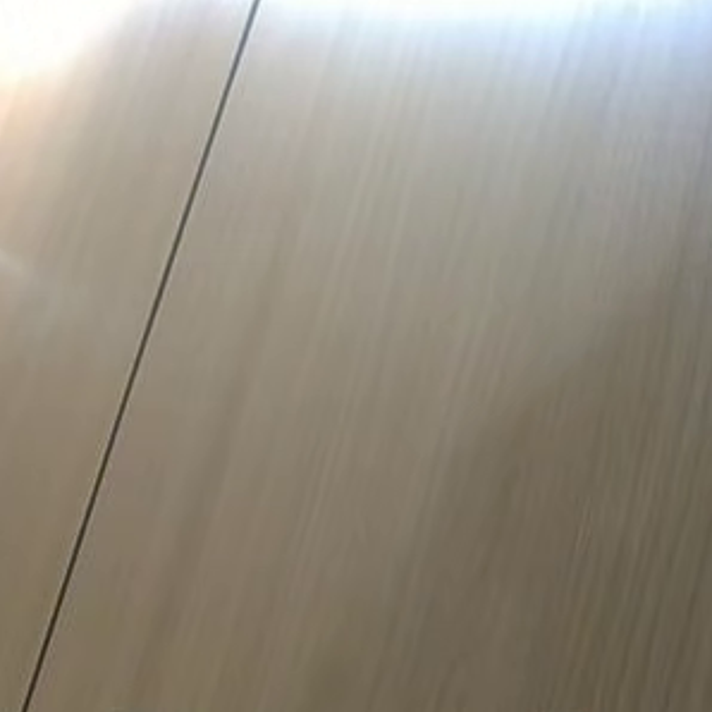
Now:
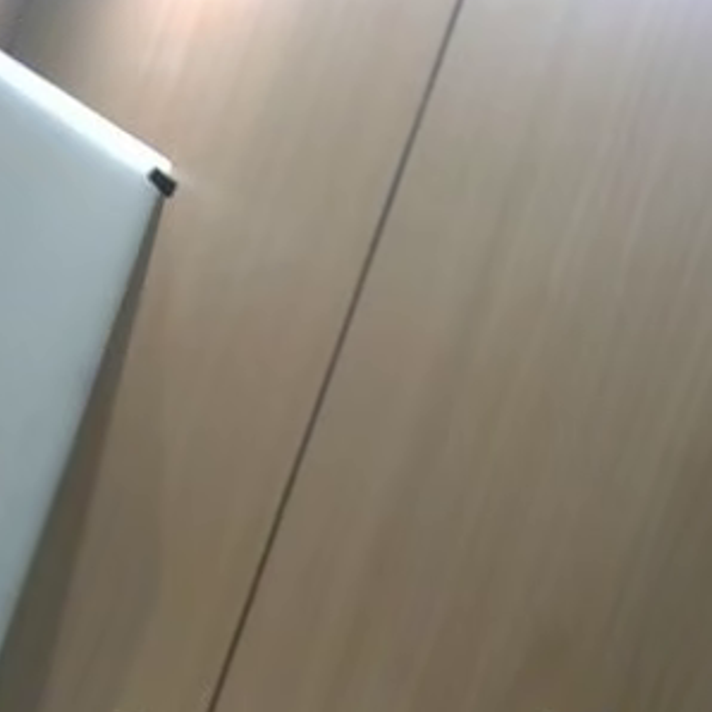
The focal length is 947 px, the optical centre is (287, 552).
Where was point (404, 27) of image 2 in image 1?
[191, 90]
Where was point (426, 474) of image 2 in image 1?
[208, 507]
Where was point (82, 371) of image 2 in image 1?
out of view
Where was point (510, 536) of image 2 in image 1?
[287, 559]
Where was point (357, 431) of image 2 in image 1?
[143, 473]
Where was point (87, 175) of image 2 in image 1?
out of view
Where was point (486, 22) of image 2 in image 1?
[261, 76]
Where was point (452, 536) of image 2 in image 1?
[233, 567]
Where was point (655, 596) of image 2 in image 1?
[427, 600]
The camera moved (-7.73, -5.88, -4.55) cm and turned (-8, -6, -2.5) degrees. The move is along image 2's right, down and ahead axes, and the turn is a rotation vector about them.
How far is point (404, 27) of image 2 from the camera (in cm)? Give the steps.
In image 1: (191, 90)
Lens distortion: small
Corrected for the turn = (191, 90) rotated by (8, 6, 2.5) degrees = (312, -86)
Parallax in y = -86 - 27 = -113 px
Pixels from centre = -86 - 552 = -638 px
Depth = (focal length · move down - pixels from centre · move ahead) / parallax = (947 · (-5.88) - (-638) · (-4.55)) / (-113) = (-5568.36 - 2902.9) / (-113) = -8471.26 / (-113) = 75.0 cm
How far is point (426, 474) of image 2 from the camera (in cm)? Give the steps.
In image 1: (208, 507)
Lens distortion: small
Corrected for the turn = (208, 507) rotated by (8, 6, 2.5) degrees = (312, 372)
Parallax in x = 312 - 426 = -114 px
Pixels from centre = 312 - 287 = 25 px
Depth = (focal length · move right - pixels from centre · move ahead) / parallax = (947 · (-7.73) - 25 · (-4.55)) / (-114) = (-7320.31 - (-113.75)) / (-114) = -7206.56 / (-114) = 63.2 cm
